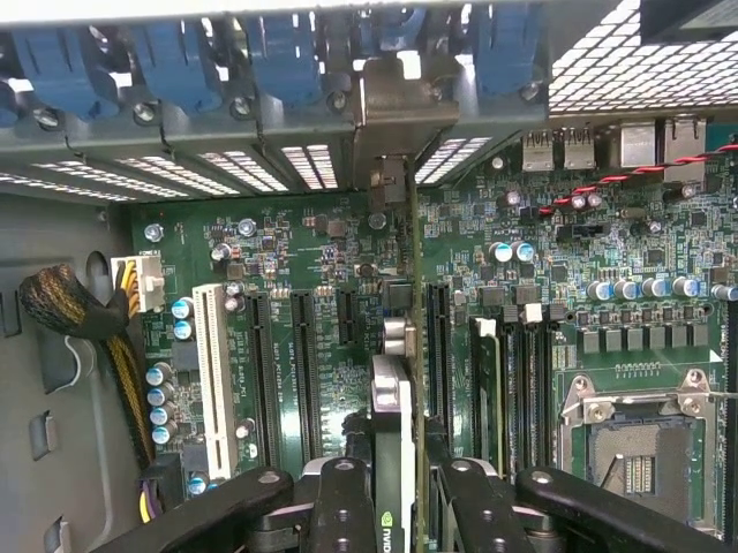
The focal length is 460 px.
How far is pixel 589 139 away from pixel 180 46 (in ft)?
0.55

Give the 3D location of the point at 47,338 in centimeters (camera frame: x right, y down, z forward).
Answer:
(-11.0, 1.9, 15.4)

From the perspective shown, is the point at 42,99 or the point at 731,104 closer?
the point at 42,99

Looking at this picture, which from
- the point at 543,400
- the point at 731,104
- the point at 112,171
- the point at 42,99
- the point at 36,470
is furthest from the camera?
the point at 543,400

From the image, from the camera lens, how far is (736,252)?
213 millimetres

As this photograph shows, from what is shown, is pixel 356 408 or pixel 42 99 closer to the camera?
pixel 42 99

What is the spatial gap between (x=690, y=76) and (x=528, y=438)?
160 mm

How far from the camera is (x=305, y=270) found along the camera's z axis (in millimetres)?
208

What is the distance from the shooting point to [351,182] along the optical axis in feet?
0.59

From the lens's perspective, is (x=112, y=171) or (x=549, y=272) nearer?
(x=112, y=171)

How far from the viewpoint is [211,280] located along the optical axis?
20.7 cm

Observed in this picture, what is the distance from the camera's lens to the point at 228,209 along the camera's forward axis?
205 millimetres

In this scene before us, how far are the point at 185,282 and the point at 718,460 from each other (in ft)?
0.89

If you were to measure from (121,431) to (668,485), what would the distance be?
0.26m

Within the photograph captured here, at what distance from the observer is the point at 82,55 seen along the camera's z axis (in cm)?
8.0

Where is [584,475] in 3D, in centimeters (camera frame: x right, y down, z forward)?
(10.5, 9.4, 21.8)

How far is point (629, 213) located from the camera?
0.21 m

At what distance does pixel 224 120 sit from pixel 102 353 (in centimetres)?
13.6

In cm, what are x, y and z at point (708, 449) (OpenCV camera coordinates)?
(16.6, 8.2, 21.9)

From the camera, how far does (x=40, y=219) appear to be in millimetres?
155

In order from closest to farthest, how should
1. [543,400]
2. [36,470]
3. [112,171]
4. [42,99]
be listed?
[42,99] → [112,171] → [36,470] → [543,400]

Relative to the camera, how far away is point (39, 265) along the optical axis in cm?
15.4

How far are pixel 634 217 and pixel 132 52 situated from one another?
0.21 metres
